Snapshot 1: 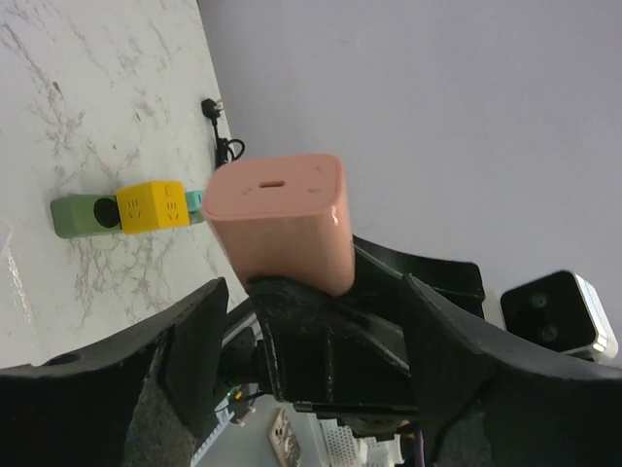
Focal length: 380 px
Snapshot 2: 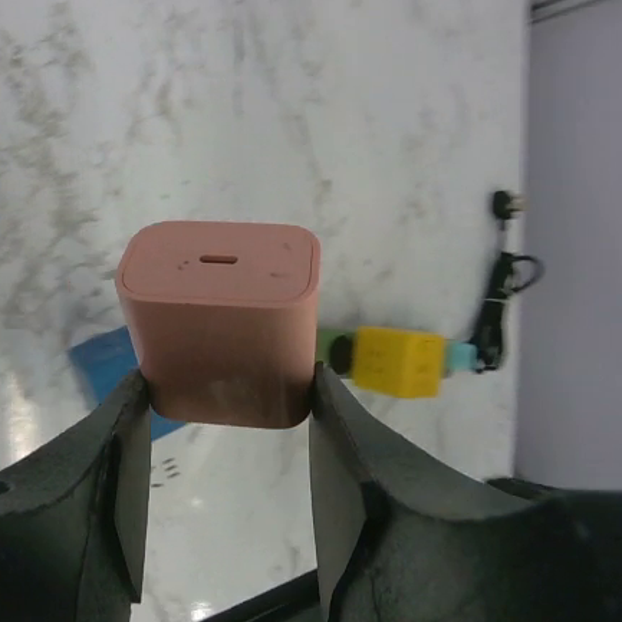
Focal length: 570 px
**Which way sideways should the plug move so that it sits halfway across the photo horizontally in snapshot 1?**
Right.

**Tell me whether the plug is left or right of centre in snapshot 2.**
Right.

